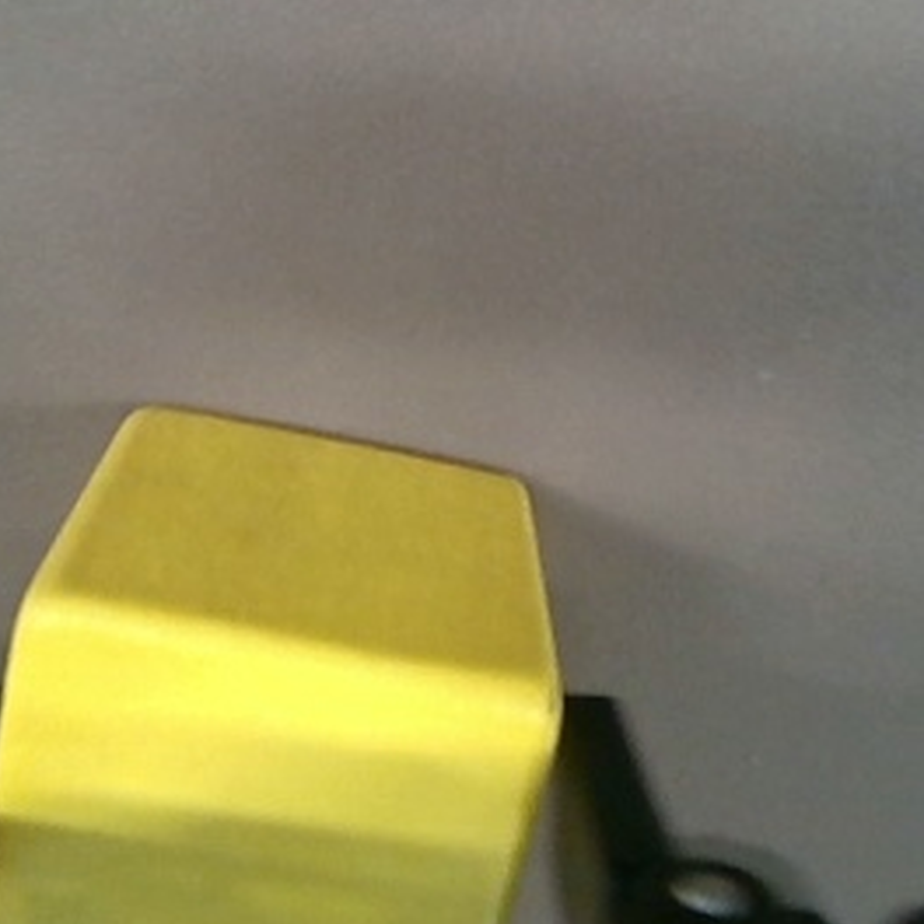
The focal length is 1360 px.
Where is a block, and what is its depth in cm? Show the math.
Position in the image: (281, 719)
Edges: (3, 709), (533, 809)
Span in pixels = √((533 - 3)² + (809 - 709)²) = 539 px
Physical span ≈ 4.8 cm
Depth = focal length × physical span / span in pixels = 1360 × 4.8 / 539 = 12.1 cm
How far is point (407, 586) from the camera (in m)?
0.13
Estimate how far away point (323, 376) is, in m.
0.16
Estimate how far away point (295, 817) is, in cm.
12.2
